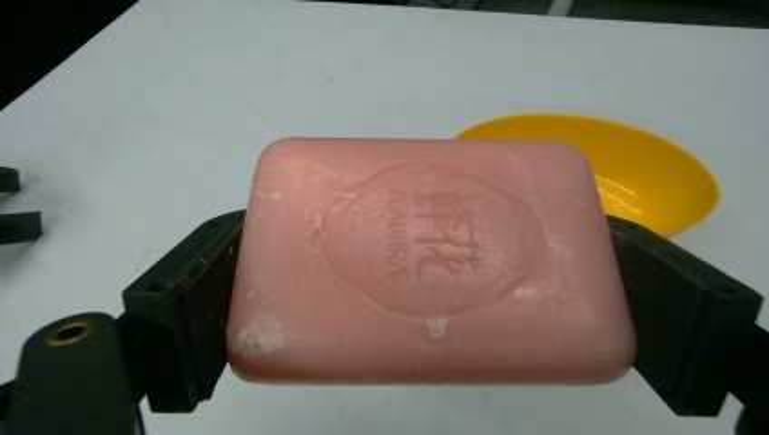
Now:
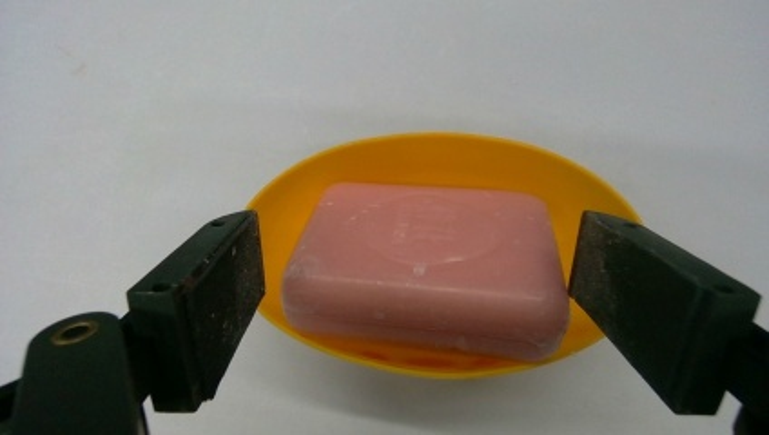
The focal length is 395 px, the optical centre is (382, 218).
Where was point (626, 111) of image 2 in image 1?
[726, 150]
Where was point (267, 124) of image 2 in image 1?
[447, 122]
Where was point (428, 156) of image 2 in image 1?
[569, 131]
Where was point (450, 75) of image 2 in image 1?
[585, 110]
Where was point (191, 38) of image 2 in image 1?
[404, 69]
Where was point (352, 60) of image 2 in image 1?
[513, 94]
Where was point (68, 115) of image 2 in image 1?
[319, 101]
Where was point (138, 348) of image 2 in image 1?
on the gripper
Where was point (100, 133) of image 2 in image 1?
[337, 113]
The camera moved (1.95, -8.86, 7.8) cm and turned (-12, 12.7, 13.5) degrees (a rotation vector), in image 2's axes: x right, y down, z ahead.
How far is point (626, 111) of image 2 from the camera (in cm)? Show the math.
In image 1: (726, 150)
Lens distortion: small
With the camera's turn undone = (726, 150) rotated by (12, -12.7, -13.5) degrees = (583, 13)
Shift in y = 13 − 111 = -98 px
Pixels from centre = 13 − 218 = -205 px
Depth = (focal length × move down − pixels from centre × move ahead) / shift = (395 × (-8.86) − (-205) × 7.8) / (-98) = (-3499.7 − (-1599)) / (-98) = -1900.7 / (-98) = 19.4 cm
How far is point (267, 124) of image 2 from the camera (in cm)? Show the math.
In image 1: (447, 122)
Lens distortion: small
With the camera's turn undone = (447, 122) rotated by (12, -12.7, -13.5) degrees = (325, 26)
Shift in y = 26 − 124 = -98 px
Pixels from centre = 26 − 218 = -192 px
Depth = (focal length × move down − pixels from centre × move ahead) / shift = (395 × (-8.86) − (-192) × 7.8) / (-98) = (-3499.7 − (-1497.6)) / (-98) = -2002.1 / (-98) = 20.4 cm
